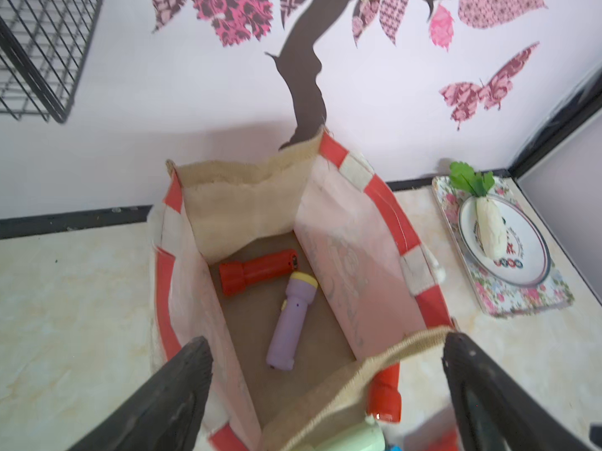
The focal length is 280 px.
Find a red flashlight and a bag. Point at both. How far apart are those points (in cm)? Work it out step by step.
Red flashlight: pixel (239, 274), depth ≈ 40.6 cm
Bag: pixel (317, 192), depth ≈ 39.5 cm
Difference in the image plane ≈ 15.9 cm
Depth difference = 40.6 - 39.5 = 1.1 cm
Total distance = √(difference in the image plane² + depth difference²) = √(15.9² + 1.1²) = 15.9 cm
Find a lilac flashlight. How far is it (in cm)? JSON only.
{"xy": [301, 292], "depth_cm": 41.7}
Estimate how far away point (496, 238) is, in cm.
54.0
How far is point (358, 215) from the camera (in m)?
0.36
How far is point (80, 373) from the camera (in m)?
0.34
